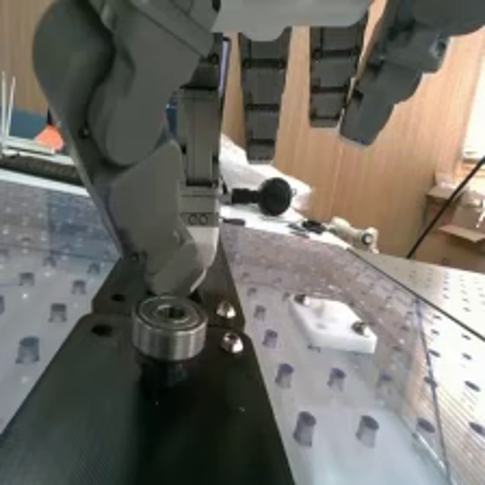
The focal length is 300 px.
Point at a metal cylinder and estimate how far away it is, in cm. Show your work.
Position in the image: (165, 330)
Endpoints: (133, 329), (204, 329)
Span in pixels = 204 − 133 = 71 px
Actual span ≈ 2.1 cm
Distance = focal length × actual span / span in pixels = 300 × 2.1 / 71 = 8.9 cm
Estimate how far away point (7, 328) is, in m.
0.11
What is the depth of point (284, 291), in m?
0.21
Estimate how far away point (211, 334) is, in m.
0.12
